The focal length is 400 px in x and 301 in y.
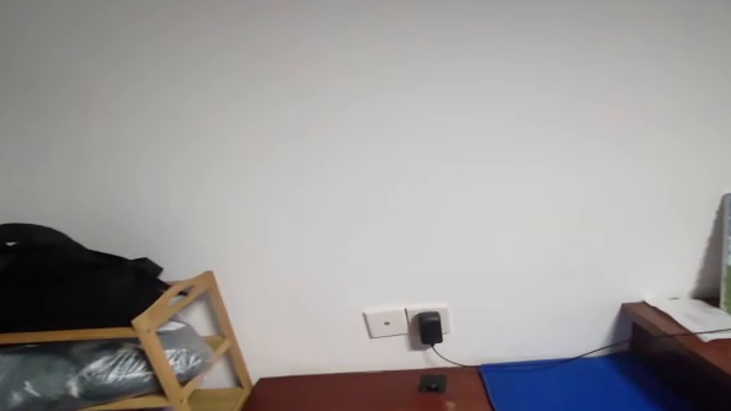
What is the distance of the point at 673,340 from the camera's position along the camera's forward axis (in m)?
0.63

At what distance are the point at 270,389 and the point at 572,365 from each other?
2.146 feet

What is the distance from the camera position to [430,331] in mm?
745

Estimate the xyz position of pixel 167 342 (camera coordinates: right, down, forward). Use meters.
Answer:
(-0.331, 0.306, 0.650)

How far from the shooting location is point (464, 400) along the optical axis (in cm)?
69.0

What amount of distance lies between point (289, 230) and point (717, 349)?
2.963 ft

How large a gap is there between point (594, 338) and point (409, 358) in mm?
413

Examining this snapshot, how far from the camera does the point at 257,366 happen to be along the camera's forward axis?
0.86 meters

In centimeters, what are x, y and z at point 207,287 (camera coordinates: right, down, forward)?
(-28.8, 20.0, 72.4)

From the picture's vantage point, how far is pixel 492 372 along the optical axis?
75.9 centimetres

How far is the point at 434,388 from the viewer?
746 mm

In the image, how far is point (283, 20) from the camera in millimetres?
1252

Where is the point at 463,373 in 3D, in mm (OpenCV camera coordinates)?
(210, 476, 773)

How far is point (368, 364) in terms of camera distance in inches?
32.13

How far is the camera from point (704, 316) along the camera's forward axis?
2.210 ft

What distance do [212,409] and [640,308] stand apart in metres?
0.91

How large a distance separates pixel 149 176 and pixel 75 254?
422 mm

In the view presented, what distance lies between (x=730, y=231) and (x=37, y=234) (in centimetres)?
118.2
